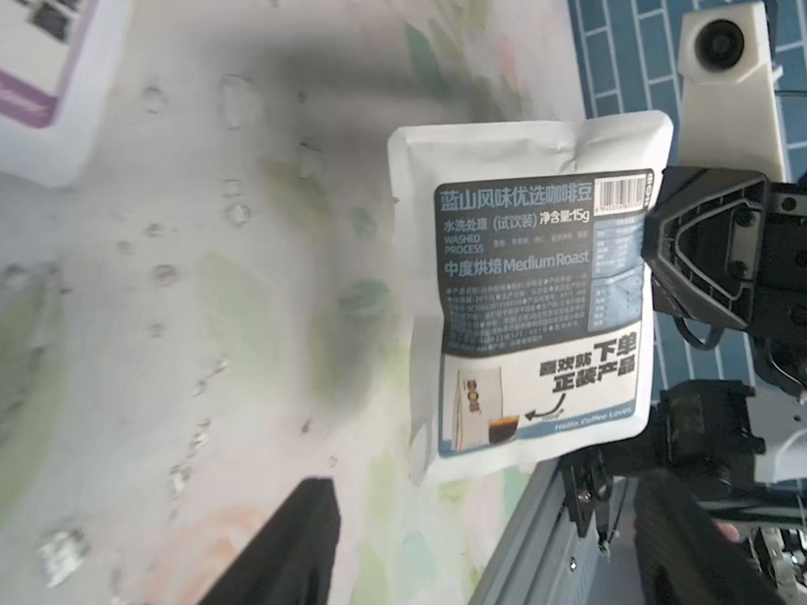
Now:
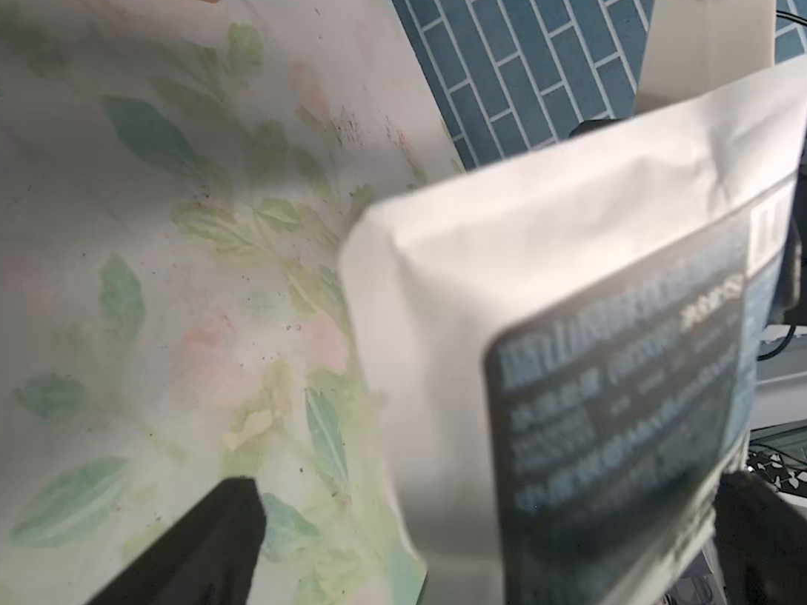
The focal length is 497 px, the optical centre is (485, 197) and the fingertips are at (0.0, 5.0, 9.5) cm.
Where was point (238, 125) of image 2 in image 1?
[467, 72]
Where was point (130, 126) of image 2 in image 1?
[416, 51]
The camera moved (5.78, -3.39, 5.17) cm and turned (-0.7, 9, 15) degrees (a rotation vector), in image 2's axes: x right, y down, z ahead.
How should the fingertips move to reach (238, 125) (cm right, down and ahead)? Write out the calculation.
In image 1: (467, 72)
Lens distortion: small
Without the rotation = (467, 72) rotated by (0.7, -9, -15) degrees = (355, 82)
Shift in x = 355 - 238 = 117 px
Pixels from centre = 355 - 485 = -130 px
Depth = (focal length × move right - pixels from centre × move ahead) / shift = (497 × 5.78 - (-130) × 5.17) / 117 = (2872.66 - (-672.1)) / 117 = 3544.76 / 117 = 30.3 cm
Right of the camera ≈ -15.0 cm
Down from the camera ≈ -4.2 cm
Offset = (right, down, depth) - fingertips = (-15.0, -4.2, 30.3) - (0.0, 5.0, 9.5) = (-15.0, -9.2, 20.8) cm
Between the fingers? no
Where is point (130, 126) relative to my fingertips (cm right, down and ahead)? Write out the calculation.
In image 1: (416, 51)
Lens distortion: small
Without the rotation = (416, 51) rotated by (0.7, -9, -15) degrees = (296, 73)
Shift in x = 296 - 130 = 166 px
Pixels from centre = 296 - 485 = -189 px
Depth = (focal length × move right - pixels from centre × move ahead) / shift = (497 × 5.78 - (-189) × 5.17) / 166 = (2872.66 - (-977.13)) / 166 = 3849.79 / 166 = 23.2 cm
Right of the camera = (x - centre x) × depth / focal length = (130 - 485) × 23.2 / 497 = -16.6 cm
Down from the camera = (y - centre y) × depth / focal length = (126 - 197) × 23.2 / 497 = -3.3 cm
Offset = (right, down, depth) - fingertips = (-16.6, -3.3, 23.2) - (0.0, 5.0, 9.5) = (-16.6, -8.3, 13.7) cm
Between the fingers? no
